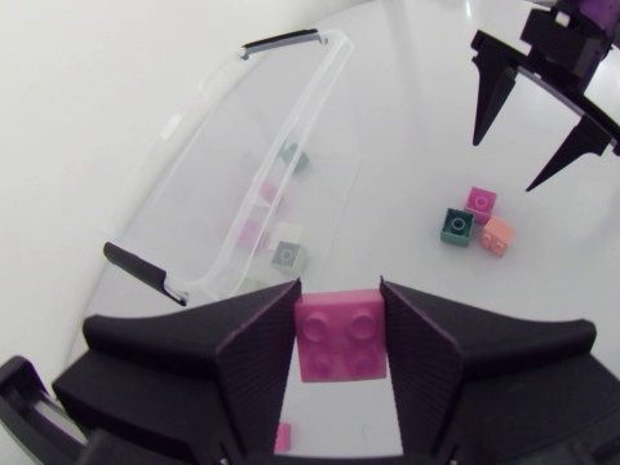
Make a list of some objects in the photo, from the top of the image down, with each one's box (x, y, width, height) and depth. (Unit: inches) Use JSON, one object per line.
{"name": "clear plastic container", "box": [111, 31, 248, 274], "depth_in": 12.8}
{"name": "dark green toy brick", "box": [440, 208, 35, 39], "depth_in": 11.5}

